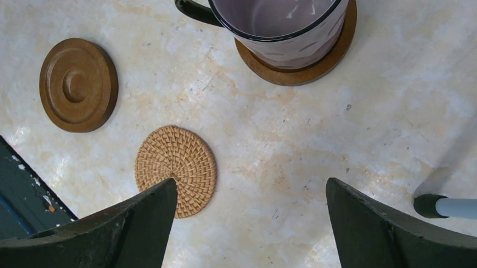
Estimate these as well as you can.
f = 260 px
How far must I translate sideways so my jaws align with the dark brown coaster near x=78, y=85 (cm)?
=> Around 20.8cm left.
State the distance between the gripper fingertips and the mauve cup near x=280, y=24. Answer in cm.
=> Estimated at 16.0cm.
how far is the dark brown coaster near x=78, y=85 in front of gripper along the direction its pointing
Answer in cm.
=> Around 17.5cm to go.
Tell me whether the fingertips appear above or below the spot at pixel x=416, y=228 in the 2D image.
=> The fingertips appear above the spot at pixel x=416, y=228 in the 2D image.
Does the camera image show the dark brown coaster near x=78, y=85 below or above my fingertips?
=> In the camera image, the dark brown coaster near x=78, y=85 is above the fingertips.
